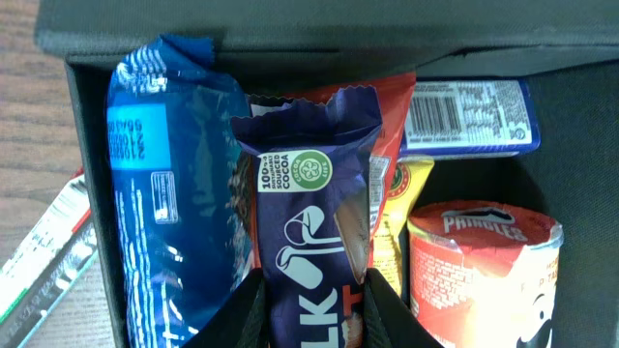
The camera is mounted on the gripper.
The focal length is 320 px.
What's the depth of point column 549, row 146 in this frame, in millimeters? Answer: 153
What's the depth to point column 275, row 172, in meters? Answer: 0.080
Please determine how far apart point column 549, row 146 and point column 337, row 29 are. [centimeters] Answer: 12.9
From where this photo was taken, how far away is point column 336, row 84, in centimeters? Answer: 13.5
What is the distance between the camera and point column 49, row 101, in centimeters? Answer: 15.3
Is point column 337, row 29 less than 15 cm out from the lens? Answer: yes
